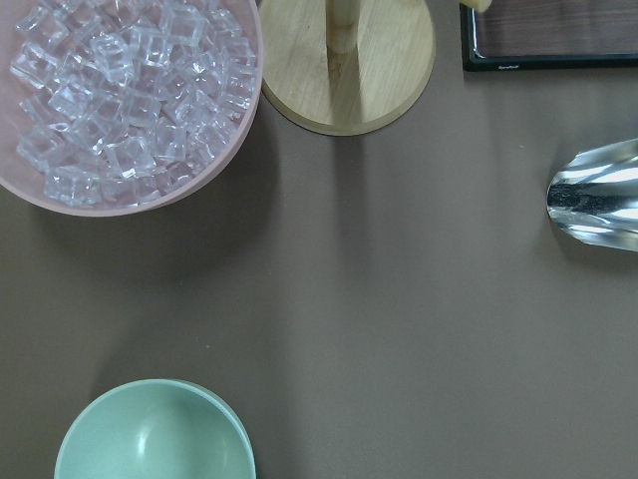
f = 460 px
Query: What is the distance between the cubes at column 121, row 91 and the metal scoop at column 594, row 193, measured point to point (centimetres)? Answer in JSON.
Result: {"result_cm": 36.1}
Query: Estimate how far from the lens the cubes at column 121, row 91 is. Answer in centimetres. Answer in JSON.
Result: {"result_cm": 33.1}
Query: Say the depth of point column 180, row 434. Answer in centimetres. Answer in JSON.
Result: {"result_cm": 36.1}
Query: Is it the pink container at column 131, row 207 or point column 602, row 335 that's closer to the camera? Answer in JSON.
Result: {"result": "pink container at column 131, row 207"}
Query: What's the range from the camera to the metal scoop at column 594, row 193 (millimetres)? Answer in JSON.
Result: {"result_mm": 354}
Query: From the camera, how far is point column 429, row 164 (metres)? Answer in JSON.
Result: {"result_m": 0.373}
